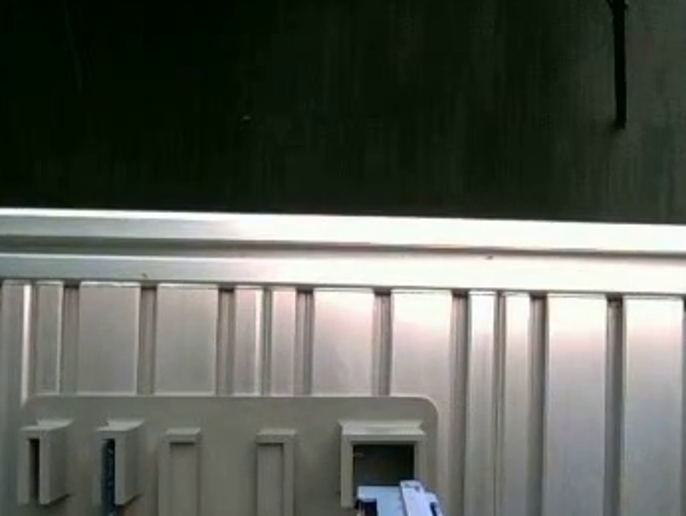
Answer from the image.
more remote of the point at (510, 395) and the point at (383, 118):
The point at (383, 118)
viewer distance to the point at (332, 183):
46.5 in
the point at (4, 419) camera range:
15.4 in
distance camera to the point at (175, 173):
46.9 in
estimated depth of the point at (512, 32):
47.4 in
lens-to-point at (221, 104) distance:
47.3 in
